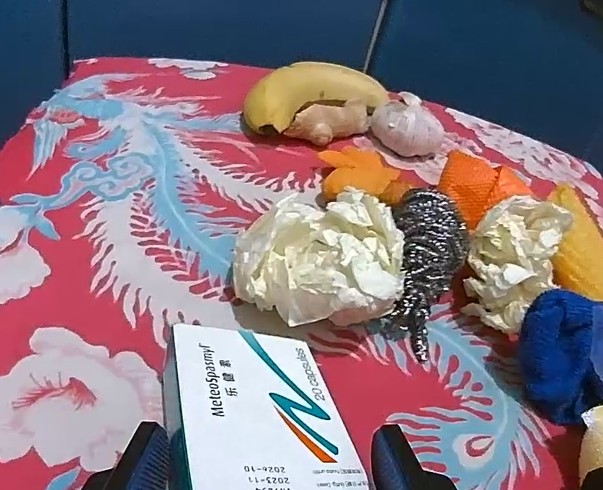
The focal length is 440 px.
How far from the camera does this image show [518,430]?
6.53 inches

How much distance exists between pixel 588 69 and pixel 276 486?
772 mm

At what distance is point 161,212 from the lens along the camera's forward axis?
0.221 m

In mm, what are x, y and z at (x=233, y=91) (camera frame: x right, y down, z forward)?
(-54, -128, 350)

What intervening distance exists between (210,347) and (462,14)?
0.572 meters

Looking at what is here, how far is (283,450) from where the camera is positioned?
10.7cm

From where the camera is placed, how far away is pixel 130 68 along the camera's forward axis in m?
0.367

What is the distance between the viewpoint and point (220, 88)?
1.157 feet

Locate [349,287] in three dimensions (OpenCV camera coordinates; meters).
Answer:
(0.017, 0.015, 0.155)

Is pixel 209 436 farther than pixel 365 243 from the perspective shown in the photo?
No

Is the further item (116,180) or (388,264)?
(116,180)

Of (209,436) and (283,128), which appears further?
(283,128)

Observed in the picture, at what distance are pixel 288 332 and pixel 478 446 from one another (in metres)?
0.092

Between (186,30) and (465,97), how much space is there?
1.295 feet

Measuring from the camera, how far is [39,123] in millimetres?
273

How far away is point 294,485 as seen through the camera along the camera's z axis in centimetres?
9.8

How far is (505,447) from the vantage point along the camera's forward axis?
158 mm
